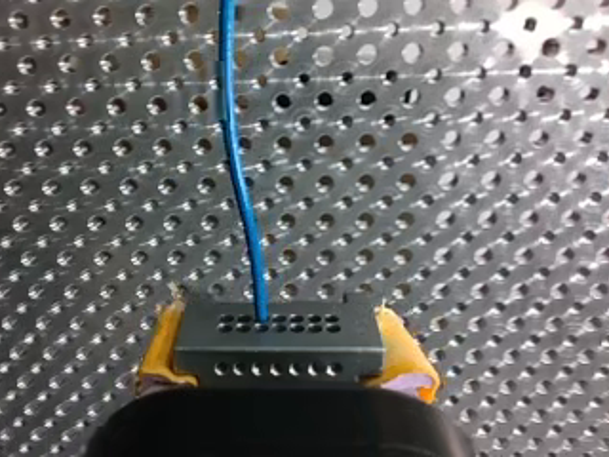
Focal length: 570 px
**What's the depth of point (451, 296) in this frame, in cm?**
31

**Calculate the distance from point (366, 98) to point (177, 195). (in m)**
0.11

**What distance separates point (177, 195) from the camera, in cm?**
29

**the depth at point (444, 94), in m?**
0.27

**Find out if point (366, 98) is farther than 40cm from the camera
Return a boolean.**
false

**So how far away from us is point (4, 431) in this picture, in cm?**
35

